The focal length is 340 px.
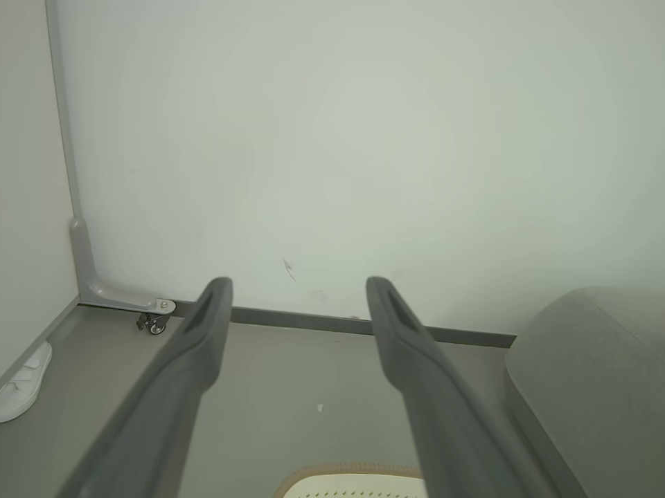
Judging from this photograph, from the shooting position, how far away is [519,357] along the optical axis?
684 mm

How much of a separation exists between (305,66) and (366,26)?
11.8cm

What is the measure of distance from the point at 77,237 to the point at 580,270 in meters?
1.128

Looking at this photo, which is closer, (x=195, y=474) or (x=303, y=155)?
(x=195, y=474)

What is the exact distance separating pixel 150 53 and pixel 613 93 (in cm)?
83.3

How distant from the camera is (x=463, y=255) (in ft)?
2.585

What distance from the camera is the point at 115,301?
678 mm

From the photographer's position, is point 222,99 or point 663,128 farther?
point 663,128

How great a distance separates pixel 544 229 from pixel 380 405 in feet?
1.722

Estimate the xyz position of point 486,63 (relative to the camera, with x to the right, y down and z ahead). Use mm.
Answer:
(268, -324, 585)

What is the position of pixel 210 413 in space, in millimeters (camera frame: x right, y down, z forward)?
(-221, 301, 603)

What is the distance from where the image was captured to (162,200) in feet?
2.135

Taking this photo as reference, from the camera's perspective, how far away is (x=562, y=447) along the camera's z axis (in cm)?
56.1

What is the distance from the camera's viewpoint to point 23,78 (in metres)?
0.433

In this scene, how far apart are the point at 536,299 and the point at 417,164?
503 millimetres

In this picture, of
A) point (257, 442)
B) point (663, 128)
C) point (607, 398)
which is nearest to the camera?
point (607, 398)

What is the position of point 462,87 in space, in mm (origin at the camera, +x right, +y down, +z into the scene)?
(231, -289, 602)

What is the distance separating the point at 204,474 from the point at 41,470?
242mm

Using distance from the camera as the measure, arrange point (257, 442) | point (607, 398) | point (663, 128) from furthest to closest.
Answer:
point (663, 128), point (257, 442), point (607, 398)

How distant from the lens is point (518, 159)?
0.679 m

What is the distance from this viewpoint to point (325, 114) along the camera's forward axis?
60.3 centimetres

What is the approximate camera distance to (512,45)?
1.884 feet
